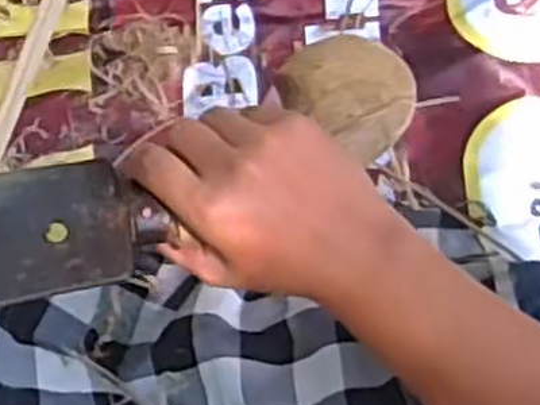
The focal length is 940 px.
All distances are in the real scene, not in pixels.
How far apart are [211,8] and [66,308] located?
0.26 m

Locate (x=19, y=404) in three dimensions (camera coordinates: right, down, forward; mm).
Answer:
(-132, 106, 490)

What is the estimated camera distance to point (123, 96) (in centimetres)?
67.9

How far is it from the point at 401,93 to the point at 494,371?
6.24 inches

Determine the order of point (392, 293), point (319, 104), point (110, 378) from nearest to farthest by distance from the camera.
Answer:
point (392, 293) → point (319, 104) → point (110, 378)

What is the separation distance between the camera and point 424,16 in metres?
0.70

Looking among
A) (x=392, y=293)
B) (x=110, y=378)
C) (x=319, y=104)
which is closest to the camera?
(x=392, y=293)

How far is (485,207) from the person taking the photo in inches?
25.91

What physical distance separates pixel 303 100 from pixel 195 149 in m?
0.07

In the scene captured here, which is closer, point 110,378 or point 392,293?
point 392,293

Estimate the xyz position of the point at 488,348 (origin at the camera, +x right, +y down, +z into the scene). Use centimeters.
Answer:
(9.1, 6.1, 40.4)

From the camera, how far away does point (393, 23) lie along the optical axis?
2.305 feet

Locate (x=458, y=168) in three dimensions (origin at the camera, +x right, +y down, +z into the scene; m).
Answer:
(0.131, -0.024, 0.673)

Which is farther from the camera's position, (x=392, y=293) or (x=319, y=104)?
(x=319, y=104)

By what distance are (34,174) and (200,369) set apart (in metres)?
0.14

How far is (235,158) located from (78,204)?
86 mm

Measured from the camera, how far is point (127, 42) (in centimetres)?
66.0

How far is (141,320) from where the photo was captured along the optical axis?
57.8 cm

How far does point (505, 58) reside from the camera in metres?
0.68

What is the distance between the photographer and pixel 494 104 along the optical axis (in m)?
0.68

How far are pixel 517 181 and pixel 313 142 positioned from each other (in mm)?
268

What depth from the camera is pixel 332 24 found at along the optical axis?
0.70 meters
